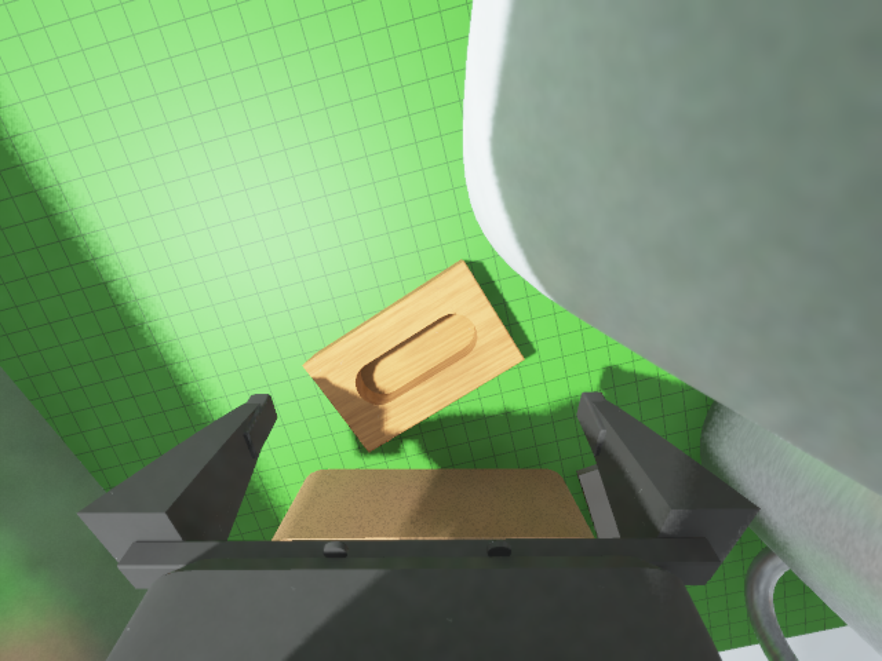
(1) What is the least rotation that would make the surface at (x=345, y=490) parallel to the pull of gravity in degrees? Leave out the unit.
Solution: 0
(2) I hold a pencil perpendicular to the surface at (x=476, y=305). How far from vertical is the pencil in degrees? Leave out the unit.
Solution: 0
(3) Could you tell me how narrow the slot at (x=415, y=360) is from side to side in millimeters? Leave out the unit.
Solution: 19
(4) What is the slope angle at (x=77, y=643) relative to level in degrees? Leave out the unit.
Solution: 90
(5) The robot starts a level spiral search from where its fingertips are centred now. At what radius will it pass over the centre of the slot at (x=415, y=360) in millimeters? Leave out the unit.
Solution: 10
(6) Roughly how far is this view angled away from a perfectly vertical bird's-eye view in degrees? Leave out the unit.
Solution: 13
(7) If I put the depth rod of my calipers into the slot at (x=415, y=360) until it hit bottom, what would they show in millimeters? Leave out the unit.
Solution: 12
